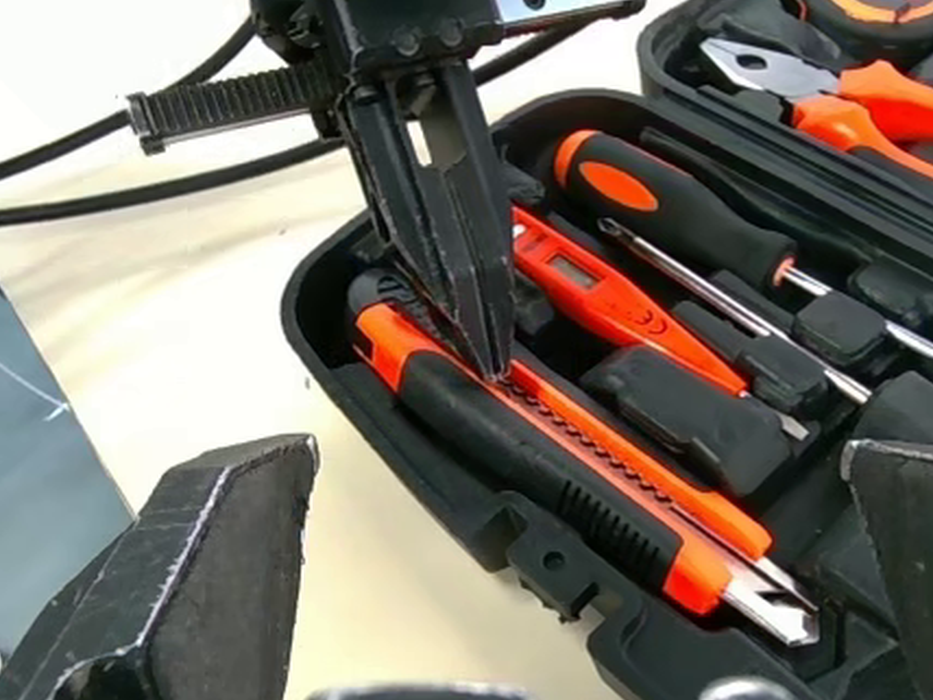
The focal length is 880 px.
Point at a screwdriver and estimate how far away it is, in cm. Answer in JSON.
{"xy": [670, 530], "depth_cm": 19.5}
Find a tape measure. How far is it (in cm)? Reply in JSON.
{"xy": [888, 1], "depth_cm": 29.8}
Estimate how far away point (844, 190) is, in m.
0.249
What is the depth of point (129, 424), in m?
0.260
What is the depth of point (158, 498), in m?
0.073
